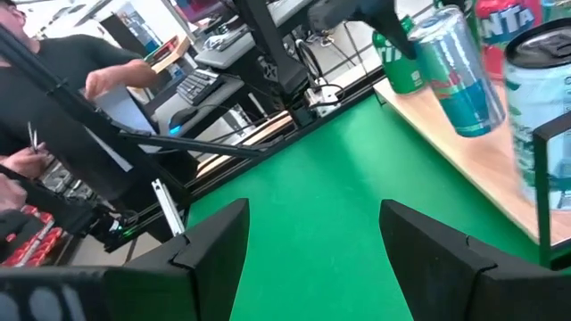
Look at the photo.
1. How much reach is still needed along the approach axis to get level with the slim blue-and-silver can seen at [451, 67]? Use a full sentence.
To be level with the slim blue-and-silver can seen at [451, 67], the gripper must still advance 203 mm.
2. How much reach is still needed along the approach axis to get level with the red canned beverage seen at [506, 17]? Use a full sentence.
To be level with the red canned beverage seen at [506, 17], the gripper must still advance 277 mm.
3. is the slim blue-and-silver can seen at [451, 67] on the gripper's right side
Yes.
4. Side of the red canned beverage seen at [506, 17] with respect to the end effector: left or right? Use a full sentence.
The red canned beverage seen at [506, 17] is positioned to the gripper's right.
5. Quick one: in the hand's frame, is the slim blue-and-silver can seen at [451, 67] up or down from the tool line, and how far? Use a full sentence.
In the gripper's frame, the vertical correction needed to align with the slim blue-and-silver can seen at [451, 67] is 43 mm up.
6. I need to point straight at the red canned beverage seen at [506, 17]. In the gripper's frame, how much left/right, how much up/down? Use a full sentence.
Aligning the claw with the red canned beverage seen at [506, 17] in the gripper's frame takes 244 mm right and 96 mm up.
